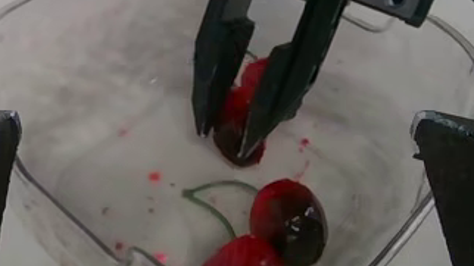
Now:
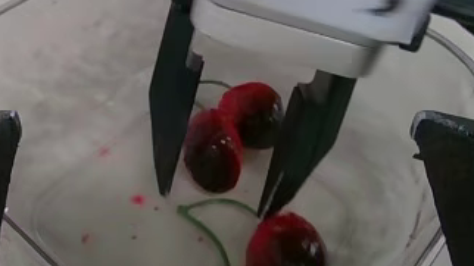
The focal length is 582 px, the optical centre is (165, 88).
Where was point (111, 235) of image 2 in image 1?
[129, 207]
